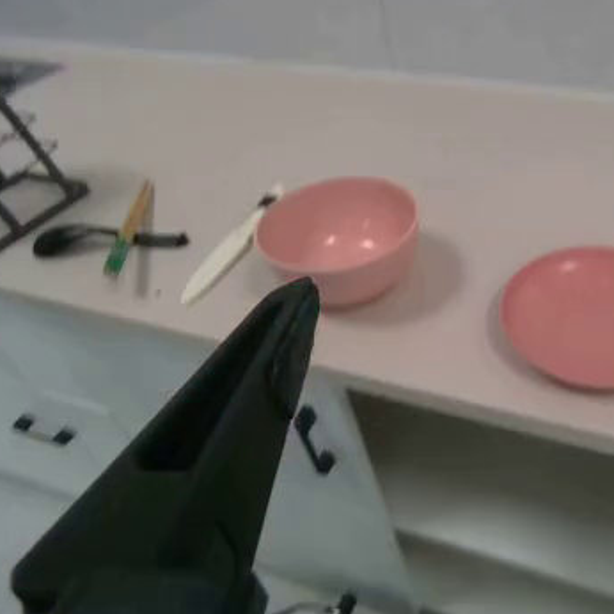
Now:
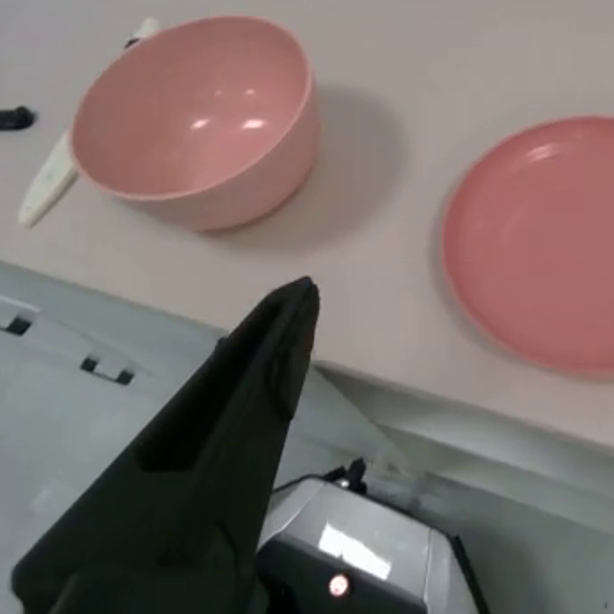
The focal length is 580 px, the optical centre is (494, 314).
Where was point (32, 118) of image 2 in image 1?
[188, 240]
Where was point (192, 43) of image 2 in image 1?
[333, 191]
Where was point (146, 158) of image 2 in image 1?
[290, 260]
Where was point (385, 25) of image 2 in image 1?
[448, 195]
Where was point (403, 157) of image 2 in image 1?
[465, 270]
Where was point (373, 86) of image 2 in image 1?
[442, 229]
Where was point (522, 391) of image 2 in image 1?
[558, 407]
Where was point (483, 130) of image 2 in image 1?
[520, 256]
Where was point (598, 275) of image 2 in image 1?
[604, 341]
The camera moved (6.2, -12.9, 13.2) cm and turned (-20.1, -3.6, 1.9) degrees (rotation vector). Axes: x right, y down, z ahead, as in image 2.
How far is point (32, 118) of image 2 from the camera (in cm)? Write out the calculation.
In image 1: (188, 240)
Lens distortion: small
Without the rotation = (188, 240) rotated by (20.1, 3.6, -1.9) degrees = (197, 31)
Disparity in x = 197 − 32 = 165 px
Pixels from centre = 197 − 494 = -297 px
Depth = (focal length × move right − pixels from centre × move ahead) ÷ disparity = (580 × 6.2 − (-297) × 13.2) ÷ 165 = (3596 − (-3920.4)) ÷ 165 = 7516.4 ÷ 165 = 45.6 cm
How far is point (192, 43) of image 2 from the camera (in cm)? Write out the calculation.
In image 1: (333, 191)
Lens distortion: small
Without the rotation = (333, 191) rotated by (20.1, 3.6, -1.9) degrees = (343, -39)
Disparity in x = 343 − 192 = 151 px
Pixels from centre = 343 − 494 = -151 px
Depth = (focal length × move right − pixels from centre × move ahead) ÷ disparity = (580 × 6.2 − (-151) × 13.2) ÷ 151 = (3596 − (-1993.2)) ÷ 151 = 5589.2 ÷ 151 = 37.0 cm
